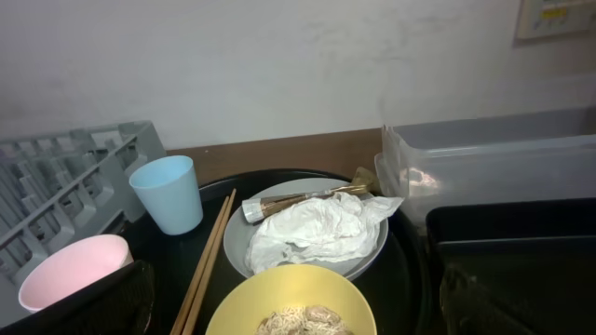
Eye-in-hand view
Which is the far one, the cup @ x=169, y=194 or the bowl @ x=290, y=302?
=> The cup is the more distant one.
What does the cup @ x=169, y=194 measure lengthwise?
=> around 10.4 centimeters
